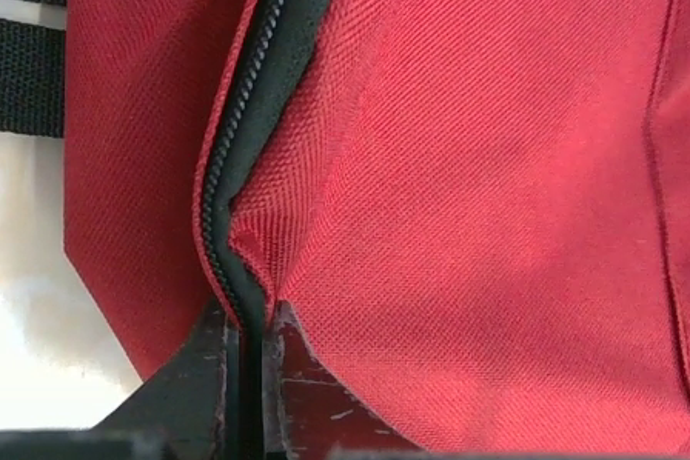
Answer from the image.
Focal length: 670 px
Counting only the direction the gripper points, the bag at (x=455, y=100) is ahead of the jaw tips by 7.1 centimeters.
Laterally, the bag lies away from the gripper tips by 5.9 centimeters to the right.
